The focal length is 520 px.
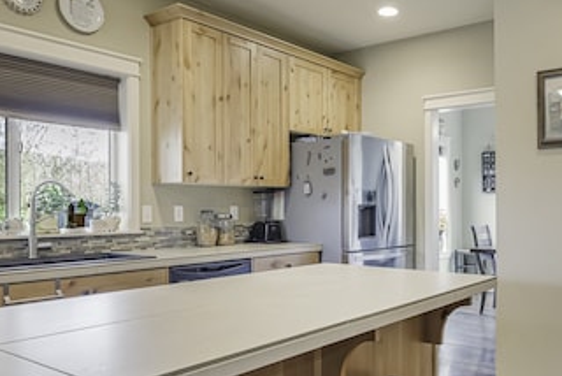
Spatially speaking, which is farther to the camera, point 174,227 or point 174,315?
point 174,227

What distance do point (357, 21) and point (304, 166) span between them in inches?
51.2

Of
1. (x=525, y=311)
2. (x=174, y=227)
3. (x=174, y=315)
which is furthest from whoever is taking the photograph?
(x=174, y=227)

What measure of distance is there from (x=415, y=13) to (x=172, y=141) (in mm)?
2143

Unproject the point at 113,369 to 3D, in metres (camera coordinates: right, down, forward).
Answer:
(-0.29, 0.33, 0.99)

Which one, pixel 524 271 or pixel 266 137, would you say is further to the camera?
pixel 266 137

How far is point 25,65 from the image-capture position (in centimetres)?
349

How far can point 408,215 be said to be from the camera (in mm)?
4715

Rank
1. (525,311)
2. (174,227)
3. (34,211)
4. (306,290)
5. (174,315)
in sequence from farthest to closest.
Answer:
(174,227), (34,211), (525,311), (306,290), (174,315)

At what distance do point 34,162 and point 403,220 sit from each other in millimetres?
2825

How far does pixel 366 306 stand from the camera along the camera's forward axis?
1.46m

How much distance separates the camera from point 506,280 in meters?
2.78

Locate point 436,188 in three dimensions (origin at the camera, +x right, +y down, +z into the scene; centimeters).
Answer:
(146, 1, 470)

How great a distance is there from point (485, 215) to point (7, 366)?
23.7 ft

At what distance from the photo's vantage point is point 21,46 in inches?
133

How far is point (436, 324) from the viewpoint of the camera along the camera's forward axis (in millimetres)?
2032

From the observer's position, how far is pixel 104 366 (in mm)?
1011

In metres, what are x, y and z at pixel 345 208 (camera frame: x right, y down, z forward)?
(0.53, 0.16, 4.11)

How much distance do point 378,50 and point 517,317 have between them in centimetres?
310

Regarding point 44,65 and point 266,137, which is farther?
point 266,137

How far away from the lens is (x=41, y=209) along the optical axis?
3.55m

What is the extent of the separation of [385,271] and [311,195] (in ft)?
7.24

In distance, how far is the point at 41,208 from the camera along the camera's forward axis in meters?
3.56
